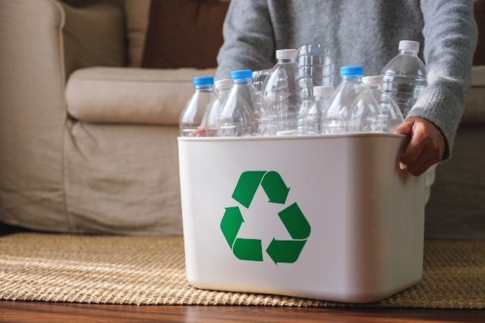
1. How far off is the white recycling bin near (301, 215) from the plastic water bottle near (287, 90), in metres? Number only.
0.305
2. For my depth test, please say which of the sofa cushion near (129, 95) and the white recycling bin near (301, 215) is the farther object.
sofa cushion
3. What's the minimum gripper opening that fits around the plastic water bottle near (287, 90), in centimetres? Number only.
9.6
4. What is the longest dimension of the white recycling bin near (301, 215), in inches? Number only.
16.0
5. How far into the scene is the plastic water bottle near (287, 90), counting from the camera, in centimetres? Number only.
171.9
